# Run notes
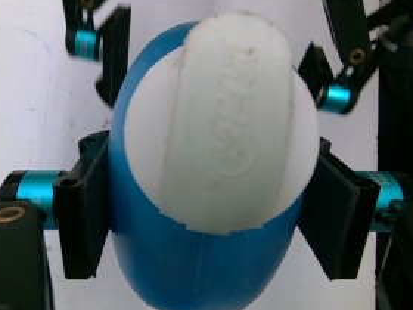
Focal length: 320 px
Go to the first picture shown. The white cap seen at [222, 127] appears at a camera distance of 6.6 cm.
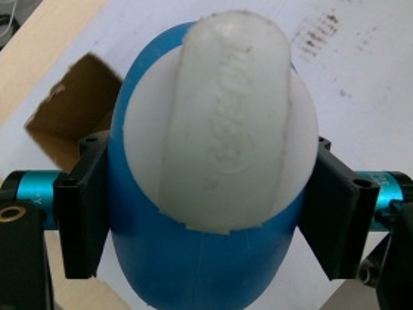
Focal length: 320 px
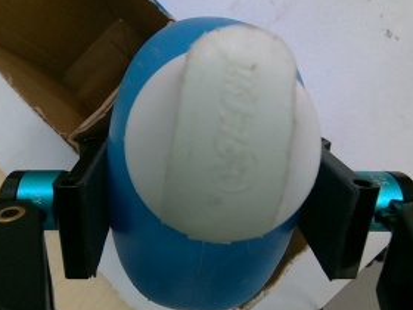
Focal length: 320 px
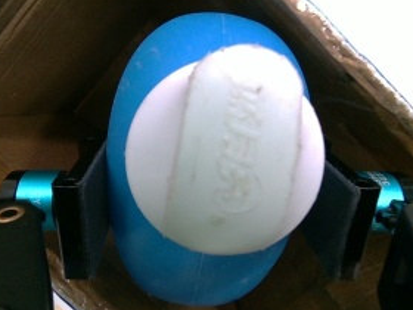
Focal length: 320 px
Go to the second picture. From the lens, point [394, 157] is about 45.0 cm away.
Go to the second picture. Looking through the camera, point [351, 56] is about 45.4 cm away.
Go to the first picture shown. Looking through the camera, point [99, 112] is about 28.0 cm away.
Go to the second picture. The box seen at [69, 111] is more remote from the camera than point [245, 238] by 25.7 cm.
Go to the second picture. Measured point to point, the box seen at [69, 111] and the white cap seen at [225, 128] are 31.8 cm apart.
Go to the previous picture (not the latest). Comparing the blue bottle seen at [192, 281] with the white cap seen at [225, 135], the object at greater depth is the blue bottle.
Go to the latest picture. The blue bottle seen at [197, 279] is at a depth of 8.8 cm.
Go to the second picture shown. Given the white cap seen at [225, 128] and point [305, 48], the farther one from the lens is point [305, 48].
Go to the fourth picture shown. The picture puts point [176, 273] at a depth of 8.8 cm.
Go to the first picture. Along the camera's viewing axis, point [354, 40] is 13.2 cm out.
